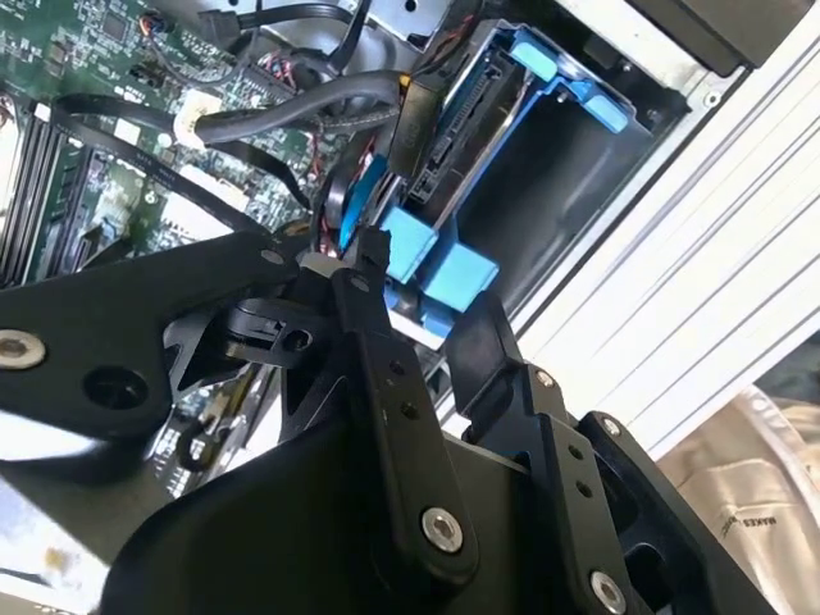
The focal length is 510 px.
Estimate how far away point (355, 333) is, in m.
0.093
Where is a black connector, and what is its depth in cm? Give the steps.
Position in the image: (221, 24)
Edge pixels: (201, 29), (240, 29)
Size in pixels = 240 − 201 = 39 px
Actual size ≈ 1.9 cm
Distance from the camera = focal length × actual size ÷ size in pixels = 510 × 1.9 ÷ 39 = 24.8 cm
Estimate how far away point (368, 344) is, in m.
0.091
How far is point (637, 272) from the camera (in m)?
0.374
